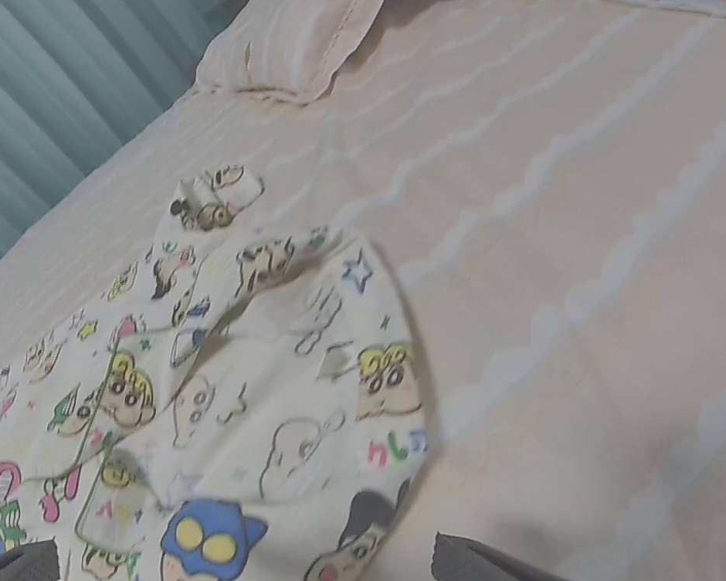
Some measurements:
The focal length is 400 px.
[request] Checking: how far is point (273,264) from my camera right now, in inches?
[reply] Roughly 9.1 in
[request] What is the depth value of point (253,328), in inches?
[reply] Roughly 8.8 in
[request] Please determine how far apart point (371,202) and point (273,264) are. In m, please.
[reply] Roughly 0.093 m
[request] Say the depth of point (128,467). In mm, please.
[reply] Roughly 188 mm
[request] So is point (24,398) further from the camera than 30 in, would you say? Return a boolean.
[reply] False
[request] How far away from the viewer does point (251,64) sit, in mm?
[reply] Roughly 613 mm
